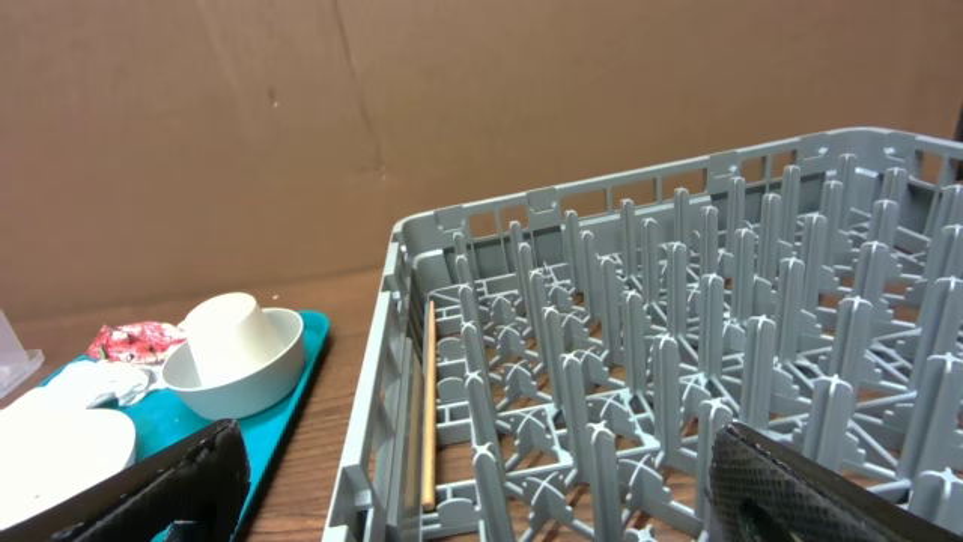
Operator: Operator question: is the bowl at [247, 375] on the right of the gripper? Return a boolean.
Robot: false
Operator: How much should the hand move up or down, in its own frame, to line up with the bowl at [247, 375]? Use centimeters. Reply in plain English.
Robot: It's 16.3 centimetres down in the gripper's frame.
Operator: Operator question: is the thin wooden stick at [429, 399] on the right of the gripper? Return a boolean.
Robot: false
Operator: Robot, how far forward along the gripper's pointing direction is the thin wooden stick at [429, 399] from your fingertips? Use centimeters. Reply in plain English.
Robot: The thin wooden stick at [429, 399]: 21.2 centimetres.
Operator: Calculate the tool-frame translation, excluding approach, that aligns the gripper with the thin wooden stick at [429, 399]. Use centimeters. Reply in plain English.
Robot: It's 3.6 centimetres left and 16.3 centimetres down.
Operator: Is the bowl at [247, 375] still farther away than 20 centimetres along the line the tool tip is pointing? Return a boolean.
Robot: true
